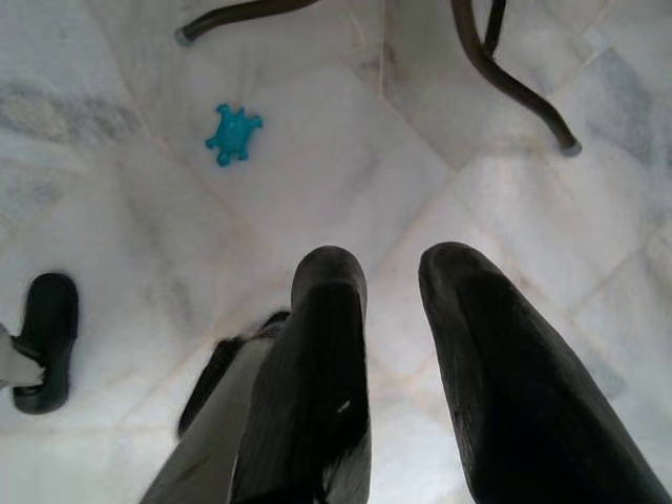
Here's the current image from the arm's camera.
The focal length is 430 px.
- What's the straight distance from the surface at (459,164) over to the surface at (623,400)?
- 45.2 cm
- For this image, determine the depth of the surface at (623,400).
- 66.2 cm
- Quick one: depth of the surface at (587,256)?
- 66.8 cm
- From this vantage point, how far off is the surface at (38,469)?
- 59.7 cm
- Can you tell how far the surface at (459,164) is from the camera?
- 66.3 cm
